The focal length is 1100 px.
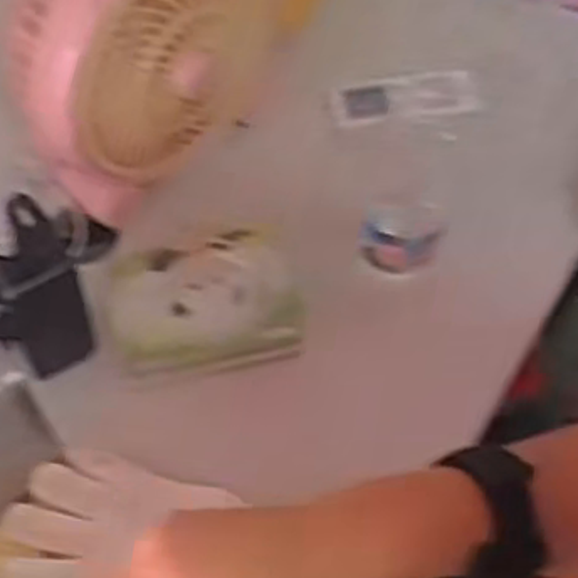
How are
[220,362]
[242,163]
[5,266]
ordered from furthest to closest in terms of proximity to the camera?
1. [242,163]
2. [220,362]
3. [5,266]

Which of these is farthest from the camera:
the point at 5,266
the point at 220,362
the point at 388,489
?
the point at 220,362

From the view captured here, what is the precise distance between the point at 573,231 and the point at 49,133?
1.340ft

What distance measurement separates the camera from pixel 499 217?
89.3cm

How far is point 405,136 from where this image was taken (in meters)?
0.921

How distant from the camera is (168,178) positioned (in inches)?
34.80

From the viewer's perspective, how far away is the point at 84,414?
0.809m

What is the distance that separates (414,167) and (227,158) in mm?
156

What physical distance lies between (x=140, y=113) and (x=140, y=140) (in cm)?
3.5

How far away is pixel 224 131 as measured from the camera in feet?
2.958

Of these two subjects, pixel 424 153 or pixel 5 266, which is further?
pixel 424 153

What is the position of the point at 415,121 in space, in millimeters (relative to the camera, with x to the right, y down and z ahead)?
(102, -135, 920)

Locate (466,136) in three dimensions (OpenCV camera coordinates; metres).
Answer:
(0.143, -0.123, 0.926)

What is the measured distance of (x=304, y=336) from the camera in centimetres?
81.4

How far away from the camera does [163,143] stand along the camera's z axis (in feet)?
2.810

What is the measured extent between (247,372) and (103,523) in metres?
0.161

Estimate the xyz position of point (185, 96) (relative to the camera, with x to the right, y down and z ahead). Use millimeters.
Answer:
(-76, -140, 810)

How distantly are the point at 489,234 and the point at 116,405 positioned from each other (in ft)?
1.051

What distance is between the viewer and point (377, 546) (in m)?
0.451

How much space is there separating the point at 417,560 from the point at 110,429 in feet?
1.333

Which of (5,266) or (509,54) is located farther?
(509,54)

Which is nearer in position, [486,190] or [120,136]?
[120,136]

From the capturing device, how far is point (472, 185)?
909mm
